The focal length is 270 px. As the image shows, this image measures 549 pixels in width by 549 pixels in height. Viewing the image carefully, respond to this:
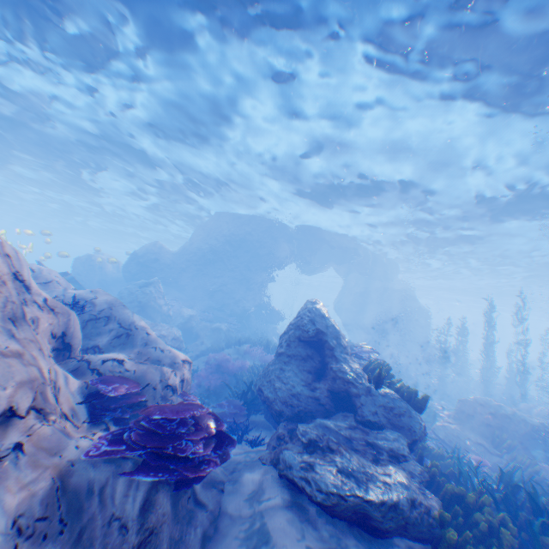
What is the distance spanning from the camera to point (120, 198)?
2773cm

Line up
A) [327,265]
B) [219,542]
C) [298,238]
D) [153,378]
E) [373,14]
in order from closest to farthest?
[219,542]
[153,378]
[373,14]
[298,238]
[327,265]

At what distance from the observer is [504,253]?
77.2 feet

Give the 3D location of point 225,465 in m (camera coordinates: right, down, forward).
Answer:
(-1.02, 3.94, 5.67)

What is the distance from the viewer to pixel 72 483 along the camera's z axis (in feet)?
10.7

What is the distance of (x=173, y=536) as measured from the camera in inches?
149

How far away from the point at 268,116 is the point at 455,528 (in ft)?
47.3

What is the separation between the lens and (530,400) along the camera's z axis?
21297 millimetres

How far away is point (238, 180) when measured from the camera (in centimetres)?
1922

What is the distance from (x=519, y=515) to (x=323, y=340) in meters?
5.21

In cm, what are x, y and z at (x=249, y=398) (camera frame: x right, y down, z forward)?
(-85, 417, 923)

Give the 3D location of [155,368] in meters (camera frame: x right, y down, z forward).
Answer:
(-2.76, 2.18, 6.38)

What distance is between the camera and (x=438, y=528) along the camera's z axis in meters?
4.48

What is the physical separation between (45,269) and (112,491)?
814 cm

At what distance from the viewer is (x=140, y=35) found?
9703 mm

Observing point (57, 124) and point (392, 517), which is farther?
point (57, 124)

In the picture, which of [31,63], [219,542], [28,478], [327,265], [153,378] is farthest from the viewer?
[327,265]

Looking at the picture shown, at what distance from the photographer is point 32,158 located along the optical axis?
21891 mm

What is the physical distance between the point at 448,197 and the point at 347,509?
17460 mm

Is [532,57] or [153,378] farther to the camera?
[532,57]

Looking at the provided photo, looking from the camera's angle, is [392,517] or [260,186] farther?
[260,186]

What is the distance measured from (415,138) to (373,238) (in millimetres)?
14038

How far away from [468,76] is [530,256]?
69.5 ft
